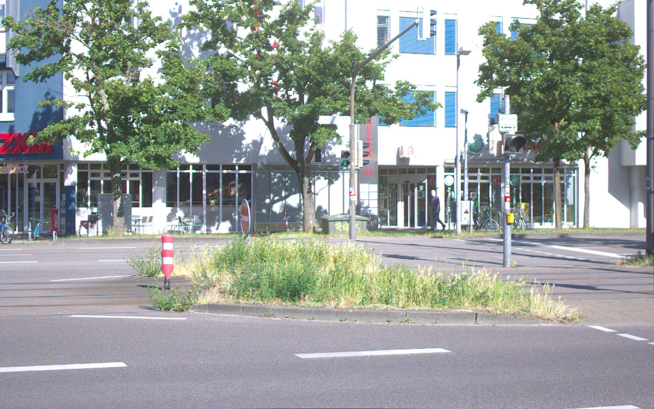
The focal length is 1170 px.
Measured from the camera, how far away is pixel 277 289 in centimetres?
1404

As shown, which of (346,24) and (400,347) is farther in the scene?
(346,24)

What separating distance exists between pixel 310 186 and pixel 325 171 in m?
5.50

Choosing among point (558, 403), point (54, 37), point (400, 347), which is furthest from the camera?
point (54, 37)

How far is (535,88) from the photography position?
40.1m

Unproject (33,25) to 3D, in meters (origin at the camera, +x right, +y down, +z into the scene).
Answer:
(-9.45, -5.61, 37.79)

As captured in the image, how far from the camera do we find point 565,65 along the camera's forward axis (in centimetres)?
4117

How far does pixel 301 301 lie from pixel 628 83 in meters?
29.4

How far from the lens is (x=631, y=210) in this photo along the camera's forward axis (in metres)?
56.1

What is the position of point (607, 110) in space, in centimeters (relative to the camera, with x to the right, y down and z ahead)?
(1027, -324, 4249)

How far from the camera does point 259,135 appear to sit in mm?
50342

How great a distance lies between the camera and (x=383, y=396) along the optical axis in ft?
28.0

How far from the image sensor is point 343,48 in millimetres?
44884

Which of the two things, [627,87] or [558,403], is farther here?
[627,87]

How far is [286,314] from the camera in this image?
13.3 m

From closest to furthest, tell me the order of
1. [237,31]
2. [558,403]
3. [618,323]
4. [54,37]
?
[558,403], [618,323], [54,37], [237,31]

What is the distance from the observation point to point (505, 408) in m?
8.21

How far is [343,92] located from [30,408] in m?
36.3

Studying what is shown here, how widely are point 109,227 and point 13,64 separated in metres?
10.9

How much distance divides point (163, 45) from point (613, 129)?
16.7 meters

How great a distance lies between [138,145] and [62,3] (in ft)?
19.1

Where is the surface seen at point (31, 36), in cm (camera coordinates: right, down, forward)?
(-945, -522, 3757)

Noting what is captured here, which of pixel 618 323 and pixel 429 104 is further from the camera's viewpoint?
pixel 429 104
